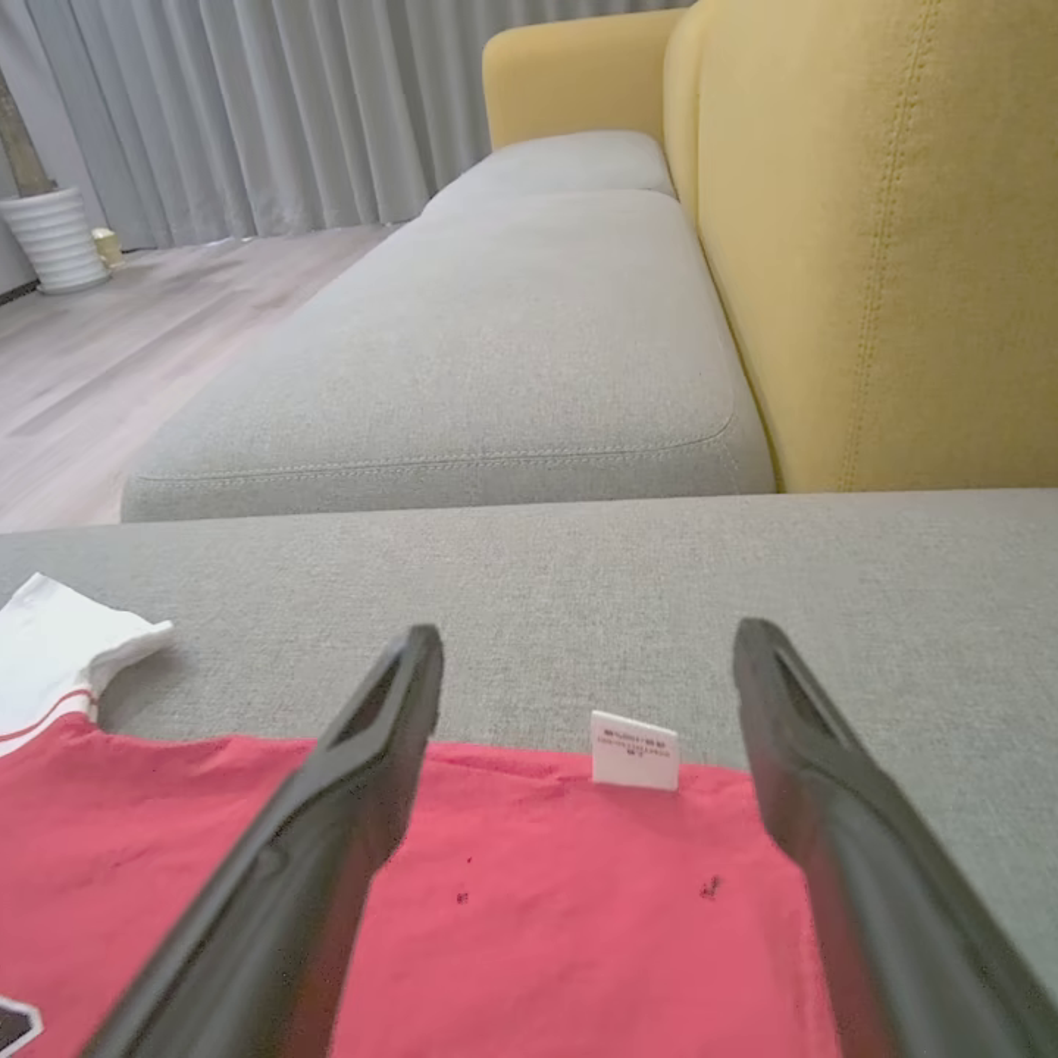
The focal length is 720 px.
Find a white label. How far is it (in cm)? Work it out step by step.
Pixel: (635, 751)
Opposite edges: (592, 746), (679, 754)
Apparent span = √((679 − 592)² + (754 − 746)²) = 87 px
Actual span ≈ 2.7 cm
Depth = focal length × actual span / apparent span = 720 × 2.7 / 87 = 22.3 cm
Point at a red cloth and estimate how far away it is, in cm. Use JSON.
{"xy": [576, 911], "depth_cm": 19.9}
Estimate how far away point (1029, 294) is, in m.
0.413
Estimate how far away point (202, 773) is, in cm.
24.7
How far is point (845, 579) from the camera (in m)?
0.325
